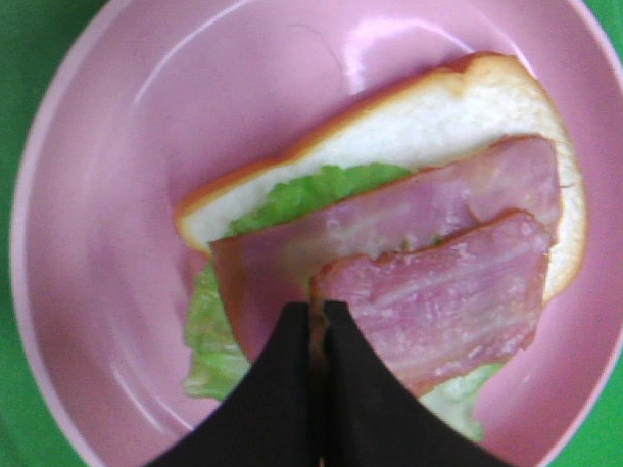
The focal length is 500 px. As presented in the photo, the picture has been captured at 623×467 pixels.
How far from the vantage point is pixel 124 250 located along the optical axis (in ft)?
0.506

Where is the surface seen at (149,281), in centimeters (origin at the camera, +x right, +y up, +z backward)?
(-5.1, -1.5, -16.0)

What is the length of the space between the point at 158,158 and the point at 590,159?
0.509ft

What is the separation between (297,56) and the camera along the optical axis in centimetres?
16.1

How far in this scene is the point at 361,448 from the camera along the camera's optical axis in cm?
6.5

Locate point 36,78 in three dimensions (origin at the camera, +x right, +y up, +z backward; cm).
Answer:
(-7.9, 4.5, -14.5)

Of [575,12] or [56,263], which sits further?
[575,12]

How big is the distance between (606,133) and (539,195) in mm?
38

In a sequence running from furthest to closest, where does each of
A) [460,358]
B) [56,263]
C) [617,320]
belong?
[617,320] → [460,358] → [56,263]

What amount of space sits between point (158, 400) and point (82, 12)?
0.119 metres

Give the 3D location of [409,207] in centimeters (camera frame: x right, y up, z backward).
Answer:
(2.9, 0.8, -14.9)

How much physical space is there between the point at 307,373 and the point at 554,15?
0.475 ft

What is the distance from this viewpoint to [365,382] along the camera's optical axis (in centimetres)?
8.4

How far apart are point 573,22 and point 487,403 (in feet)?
0.467

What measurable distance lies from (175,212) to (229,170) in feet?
0.073

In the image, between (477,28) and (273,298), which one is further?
(477,28)

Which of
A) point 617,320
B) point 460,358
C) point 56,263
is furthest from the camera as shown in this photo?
point 617,320

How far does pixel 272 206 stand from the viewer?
5.60 inches

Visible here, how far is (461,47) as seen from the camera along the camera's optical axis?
0.175 m

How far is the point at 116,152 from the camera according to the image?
144 millimetres

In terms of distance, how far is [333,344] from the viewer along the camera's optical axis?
3.79 inches

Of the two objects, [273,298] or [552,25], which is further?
[552,25]

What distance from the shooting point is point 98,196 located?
0.144m
